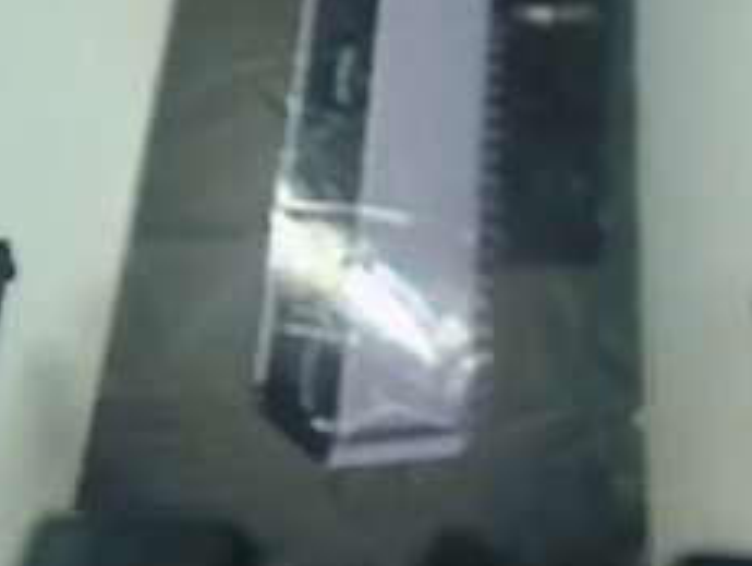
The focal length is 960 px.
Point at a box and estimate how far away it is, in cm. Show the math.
Location: (371, 351)
Opposite edges: (140, 179), (634, 167)
Size in pixels = sqrt((634 - 140)**2 + (179 - 167)**2) = 494 px
Actual size ~ 5.4 cm
Depth = focal length * actual size / size in pixels = 960 * 5.4 / 494 = 10.5 cm
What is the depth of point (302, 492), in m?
0.092
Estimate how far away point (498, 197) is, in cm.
10.3
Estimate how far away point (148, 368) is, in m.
0.099
